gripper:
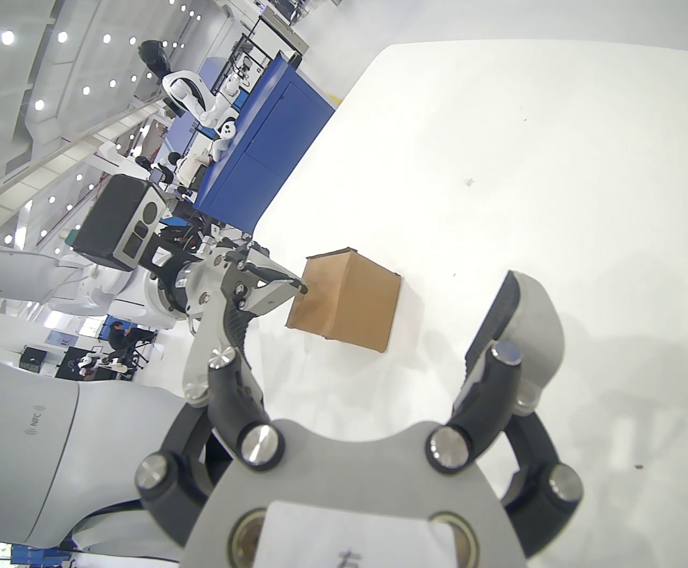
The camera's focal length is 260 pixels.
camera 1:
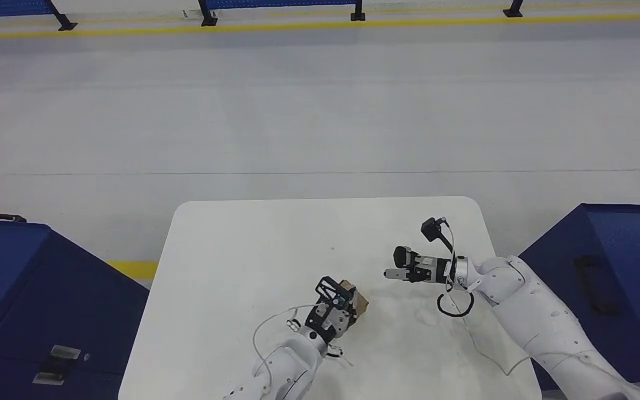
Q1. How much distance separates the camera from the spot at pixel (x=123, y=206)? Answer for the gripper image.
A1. 17.2 cm.

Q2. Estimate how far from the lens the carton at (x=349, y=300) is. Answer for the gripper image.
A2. 23.6 cm.

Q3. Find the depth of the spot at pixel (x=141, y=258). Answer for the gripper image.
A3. 22.3 cm.

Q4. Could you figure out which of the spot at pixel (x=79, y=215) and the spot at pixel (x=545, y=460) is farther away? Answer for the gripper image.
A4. The spot at pixel (x=79, y=215).

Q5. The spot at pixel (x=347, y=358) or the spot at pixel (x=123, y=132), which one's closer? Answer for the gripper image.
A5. The spot at pixel (x=347, y=358).

